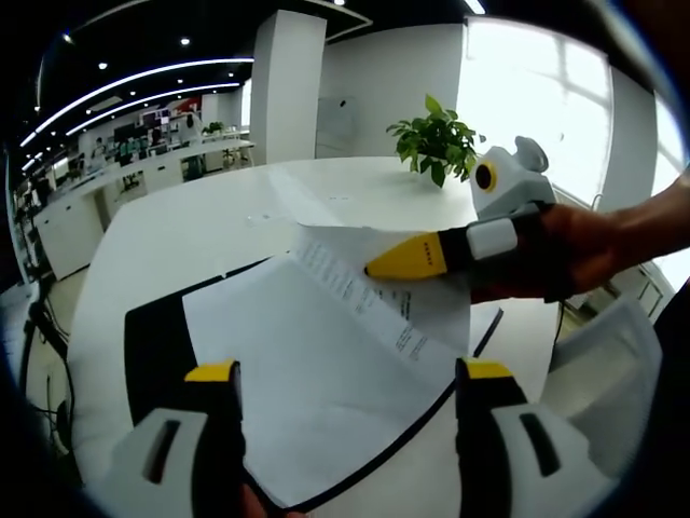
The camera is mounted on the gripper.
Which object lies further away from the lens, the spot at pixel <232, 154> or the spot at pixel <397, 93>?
the spot at pixel <232, 154>

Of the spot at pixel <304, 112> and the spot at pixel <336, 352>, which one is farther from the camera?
the spot at pixel <304, 112>

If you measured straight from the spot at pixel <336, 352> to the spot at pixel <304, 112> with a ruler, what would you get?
3.04 m

